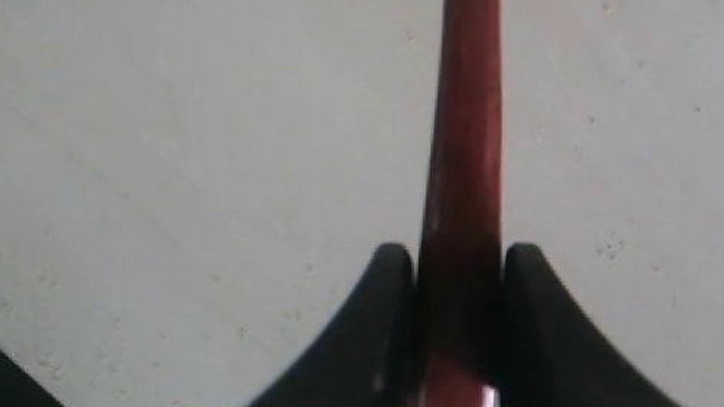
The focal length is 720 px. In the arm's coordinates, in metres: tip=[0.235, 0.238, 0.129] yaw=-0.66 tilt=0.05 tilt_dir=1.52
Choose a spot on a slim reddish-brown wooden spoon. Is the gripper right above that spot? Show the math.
Slim reddish-brown wooden spoon: pixel (466, 65)
Where the gripper would land: (456, 297)
Gap right in the picture: about 0.000 m
Gap up in the picture: about 0.039 m
Picture right, in the arm's axes = (cos(yaw), sin(yaw)) = (cos(-0.66), sin(-0.66)) = (0.790, -0.613)
Picture up, in the arm's axes = (-sin(yaw), cos(yaw)) = (0.613, 0.790)
Move = gap right * picture right + gap up * picture up = 0.000 * (0.790, -0.613) + 0.039 * (0.613, 0.790) = (0.024, 0.031) m
Goal = tip + move = (0.235, 0.238) + (0.024, 0.031) = (0.259, 0.269) m
Length of the move = sqrt(0.024^2 + 0.031^2) = 0.039 m
Lined up (within 0.02 m)? 0.039 >= 0.02, so no
